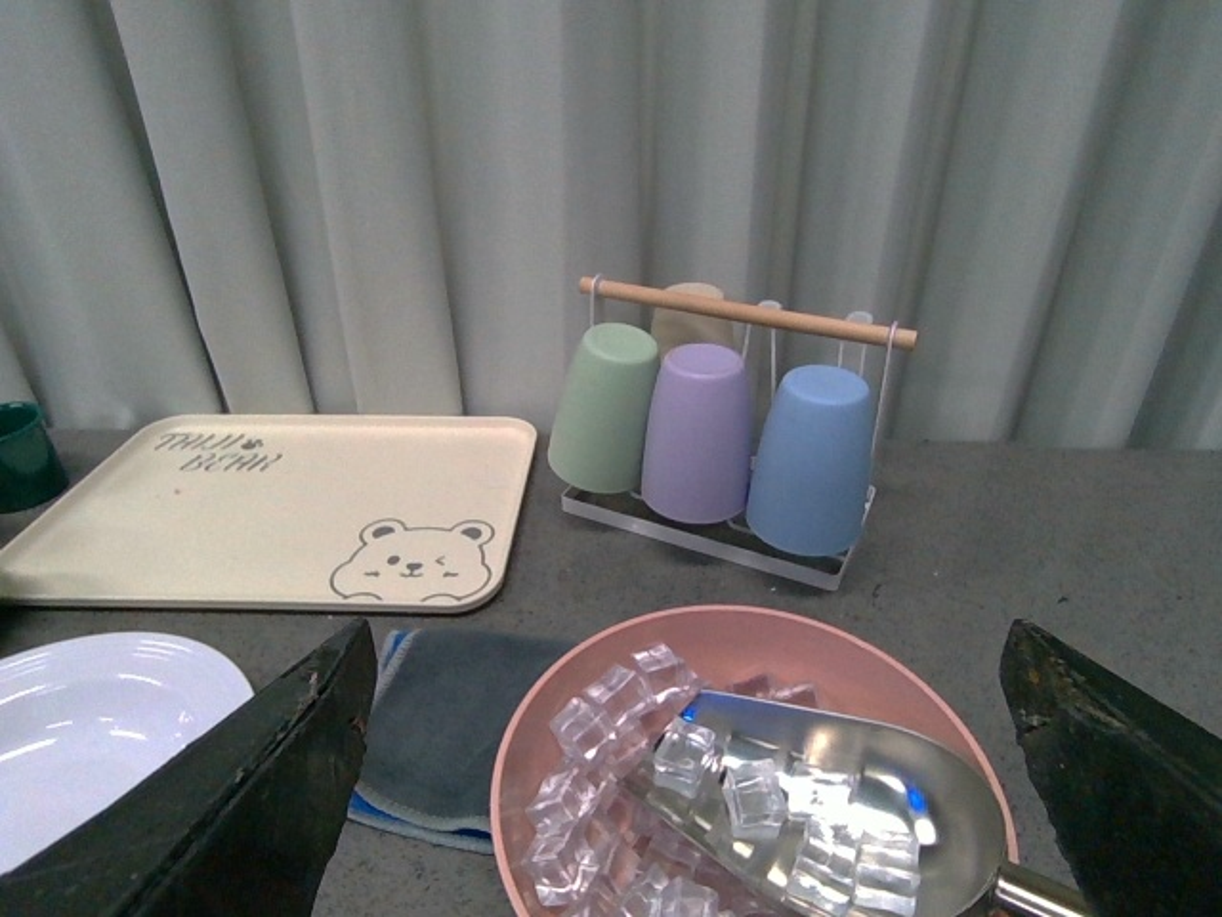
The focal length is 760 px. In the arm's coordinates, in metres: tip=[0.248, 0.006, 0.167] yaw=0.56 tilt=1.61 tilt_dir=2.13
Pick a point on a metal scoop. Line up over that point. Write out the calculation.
Metal scoop: at (913, 782)
Spot straight below the gripper: below the image
Error right in the image ≈ 0.105 m
Error up in the image ≈ 0.129 m
Image right, in the arm's axes = (cos(yaw), sin(yaw)) = (cos(0.56), sin(0.56)) = (0.847, 0.531)
Image up, in the arm's axes = (-sin(yaw), cos(yaw)) = (-0.531, 0.847)
Move = error right × image right + error up × image up = 0.105 × (0.847, 0.531) + 0.129 × (-0.531, 0.847) = (0.020, 0.165) m
Target = tip + move = (0.248, 0.006) + (0.020, 0.165) = (0.268, 0.171) m
Length of the move = √(0.020² + 0.165²) = 0.166 m
Lined up already (within 0.02 m)? 0.166 ≥ 0.02, so no
